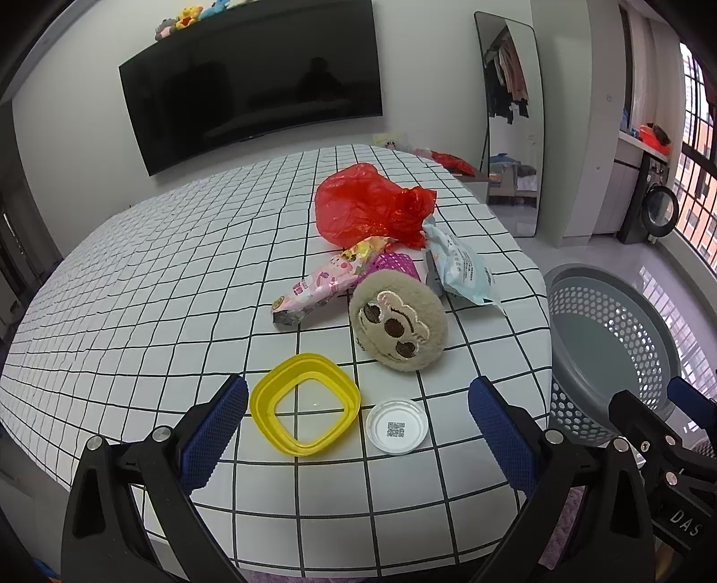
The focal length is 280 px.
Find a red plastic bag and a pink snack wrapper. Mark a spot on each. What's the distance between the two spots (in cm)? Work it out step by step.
Red plastic bag: pixel (359, 205), depth ~ 28.7 cm
Pink snack wrapper: pixel (342, 272), depth ~ 22.8 cm
Difference in the image plane ~ 8.1 cm
Depth difference = 28.7 - 22.8 = 5.9 cm
Total distance = sqrt(difference in the image plane**2 + depth difference**2) = sqrt(8.1**2 + 5.9**2) = 10.0 cm
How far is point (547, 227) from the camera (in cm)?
147.7
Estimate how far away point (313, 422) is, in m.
0.179
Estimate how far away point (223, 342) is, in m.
0.237
